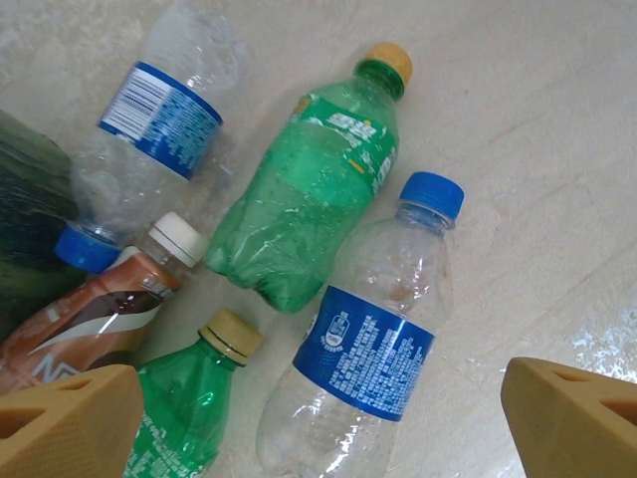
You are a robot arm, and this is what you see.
**Suppose the robot picks up the brown plastic bottle at pixel (x=85, y=319), then the green plastic bottle at pixel (x=309, y=189). Which way does its hand move between the picks, left or right?**
right

**If the picture were rotated 90 degrees to the left, would the green plastic bottle at pixel (x=309, y=189) sit below or above the brown plastic bottle at pixel (x=85, y=319)?**
above

